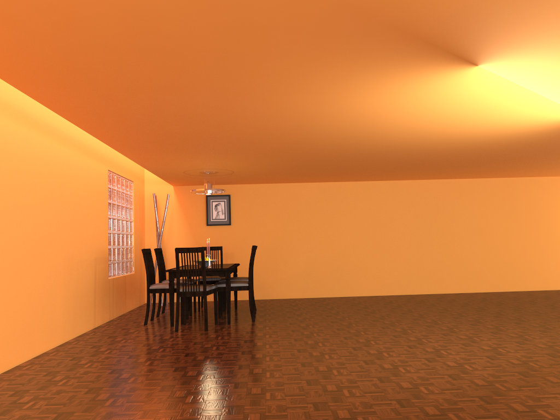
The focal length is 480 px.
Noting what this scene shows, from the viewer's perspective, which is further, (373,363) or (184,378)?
(373,363)

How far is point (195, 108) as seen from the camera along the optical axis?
318cm

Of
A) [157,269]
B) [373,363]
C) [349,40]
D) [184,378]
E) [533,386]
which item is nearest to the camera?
[349,40]

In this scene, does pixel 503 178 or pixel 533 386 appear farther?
pixel 503 178

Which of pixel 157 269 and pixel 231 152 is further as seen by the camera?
pixel 157 269

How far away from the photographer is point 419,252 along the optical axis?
7262 mm

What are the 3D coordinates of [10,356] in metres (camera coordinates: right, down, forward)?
(-1.86, 1.01, 3.35)

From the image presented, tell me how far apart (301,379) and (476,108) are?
218 centimetres

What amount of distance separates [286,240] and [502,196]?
11.0 ft

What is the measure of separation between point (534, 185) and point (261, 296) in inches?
176

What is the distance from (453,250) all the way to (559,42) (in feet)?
17.6

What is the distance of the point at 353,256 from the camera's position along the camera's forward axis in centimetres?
723

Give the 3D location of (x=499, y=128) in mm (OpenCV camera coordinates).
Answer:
(1822, -678, 4024)

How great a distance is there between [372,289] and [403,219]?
1.15 metres

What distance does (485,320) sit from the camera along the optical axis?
15.7 feet

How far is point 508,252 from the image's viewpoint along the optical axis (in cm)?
730

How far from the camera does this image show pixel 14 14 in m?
1.86

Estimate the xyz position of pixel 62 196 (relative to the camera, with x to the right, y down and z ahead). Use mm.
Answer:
(-1922, -118, 4277)

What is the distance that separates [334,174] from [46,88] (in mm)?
4251

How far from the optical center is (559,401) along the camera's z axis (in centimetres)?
237

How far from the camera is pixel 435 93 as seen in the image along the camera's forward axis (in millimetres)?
3010

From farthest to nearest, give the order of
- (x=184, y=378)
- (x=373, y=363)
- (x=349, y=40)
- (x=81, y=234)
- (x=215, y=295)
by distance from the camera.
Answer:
(x=215, y=295), (x=81, y=234), (x=373, y=363), (x=184, y=378), (x=349, y=40)

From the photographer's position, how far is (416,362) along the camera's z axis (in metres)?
3.20
